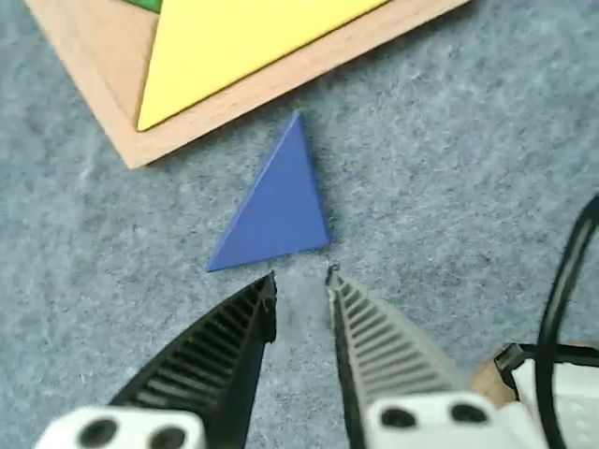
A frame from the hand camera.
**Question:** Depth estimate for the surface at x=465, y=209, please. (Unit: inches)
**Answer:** 6 inches

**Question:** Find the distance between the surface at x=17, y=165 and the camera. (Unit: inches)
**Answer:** 6 inches

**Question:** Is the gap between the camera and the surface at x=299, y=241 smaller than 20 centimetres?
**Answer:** yep

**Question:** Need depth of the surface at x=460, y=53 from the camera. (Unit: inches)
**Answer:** 5 inches

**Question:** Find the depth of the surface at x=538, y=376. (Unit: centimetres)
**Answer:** 16 centimetres

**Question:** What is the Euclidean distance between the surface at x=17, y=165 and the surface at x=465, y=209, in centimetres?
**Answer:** 16 centimetres

